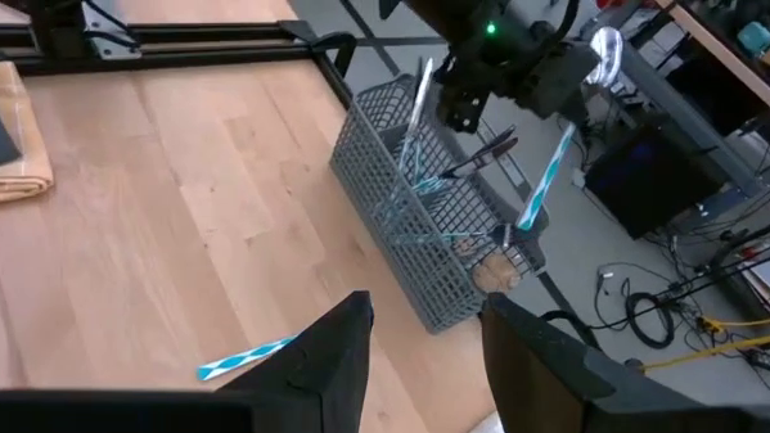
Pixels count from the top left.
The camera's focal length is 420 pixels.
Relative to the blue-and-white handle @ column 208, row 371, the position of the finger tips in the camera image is higher.
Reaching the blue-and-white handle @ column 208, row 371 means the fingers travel 19.5cm to the left, 22.9cm down and 25.4cm forward.
